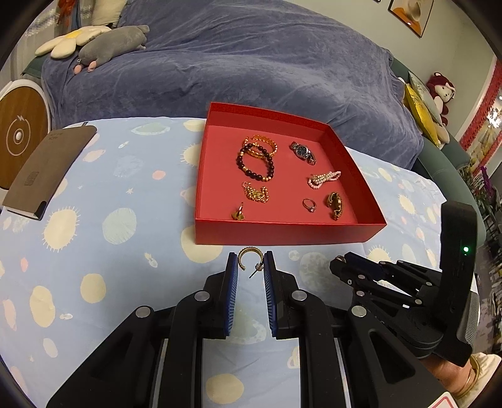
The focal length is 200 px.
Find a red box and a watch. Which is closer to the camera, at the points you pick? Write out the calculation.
Red box: at (282, 232), depth: about 19.2 cm
Watch: at (302, 152), depth: about 32.7 cm
Compare the depths: 19.2 < 32.7
Closer to the camera: red box
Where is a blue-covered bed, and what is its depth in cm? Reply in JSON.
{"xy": [235, 63], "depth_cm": 65.1}
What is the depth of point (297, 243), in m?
0.22
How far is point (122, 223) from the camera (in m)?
0.19
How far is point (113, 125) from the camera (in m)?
0.29
